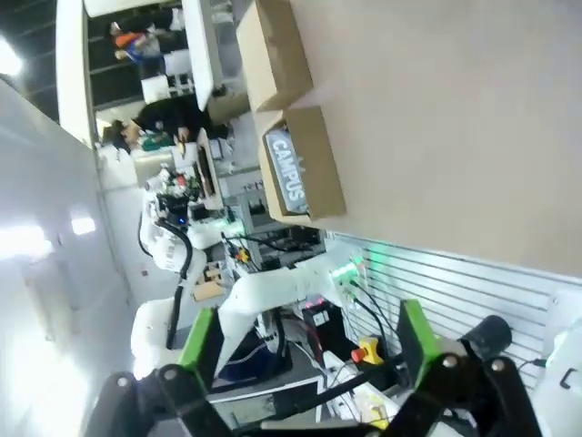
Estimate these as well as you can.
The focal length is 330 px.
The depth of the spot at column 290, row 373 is 3.289 metres.
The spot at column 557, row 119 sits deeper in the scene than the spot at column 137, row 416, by 0.155 metres.
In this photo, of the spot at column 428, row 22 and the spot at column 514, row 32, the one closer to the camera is the spot at column 514, row 32.
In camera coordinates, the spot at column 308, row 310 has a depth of 2.430 metres.
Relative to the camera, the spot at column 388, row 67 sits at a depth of 0.447 metres.
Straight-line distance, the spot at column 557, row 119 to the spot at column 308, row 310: 2.321 metres.
